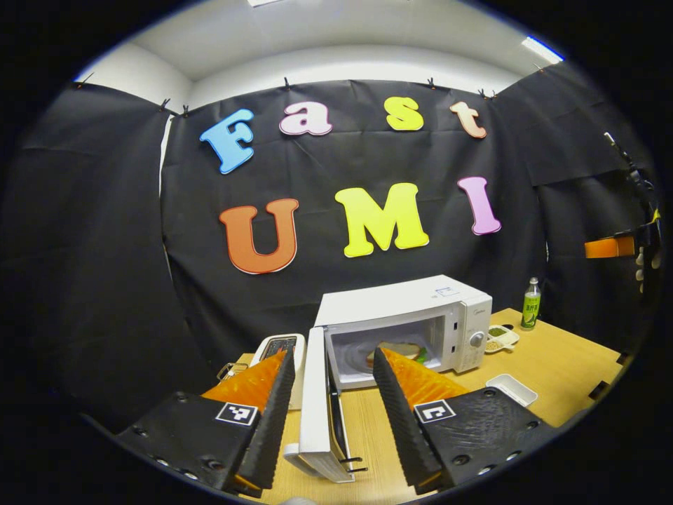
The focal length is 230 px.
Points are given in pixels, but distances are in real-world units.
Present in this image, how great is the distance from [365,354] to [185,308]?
71.5cm

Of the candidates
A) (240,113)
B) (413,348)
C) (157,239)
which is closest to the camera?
(413,348)

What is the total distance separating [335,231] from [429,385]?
0.784 metres

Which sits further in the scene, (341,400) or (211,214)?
(211,214)

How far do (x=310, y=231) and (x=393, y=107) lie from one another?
802 mm

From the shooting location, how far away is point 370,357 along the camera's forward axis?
56.1cm

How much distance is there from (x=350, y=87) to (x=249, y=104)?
0.511 m

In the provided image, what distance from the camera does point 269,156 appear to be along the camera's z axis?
0.820 metres

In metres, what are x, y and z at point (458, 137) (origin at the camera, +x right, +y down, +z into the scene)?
(0.597, -0.649, 0.848)

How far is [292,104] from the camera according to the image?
825 mm

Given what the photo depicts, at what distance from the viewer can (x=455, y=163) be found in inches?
33.73

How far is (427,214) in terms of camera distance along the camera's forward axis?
870 mm

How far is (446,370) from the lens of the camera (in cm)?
48.3

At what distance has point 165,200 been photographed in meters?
0.698

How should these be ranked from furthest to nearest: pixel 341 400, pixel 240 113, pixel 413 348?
pixel 240 113 → pixel 413 348 → pixel 341 400

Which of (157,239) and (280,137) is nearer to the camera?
(157,239)

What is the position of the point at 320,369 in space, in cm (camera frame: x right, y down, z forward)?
(-2.3, 19.1, 28.2)

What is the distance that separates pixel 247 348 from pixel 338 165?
36.52 inches

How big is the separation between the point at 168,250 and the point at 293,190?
572 millimetres

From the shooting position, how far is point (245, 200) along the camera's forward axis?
2.628 feet

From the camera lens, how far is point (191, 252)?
0.734 metres

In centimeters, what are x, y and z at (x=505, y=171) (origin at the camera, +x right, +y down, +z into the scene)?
(83.3, -46.0, 80.8)

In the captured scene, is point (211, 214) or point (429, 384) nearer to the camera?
point (429, 384)
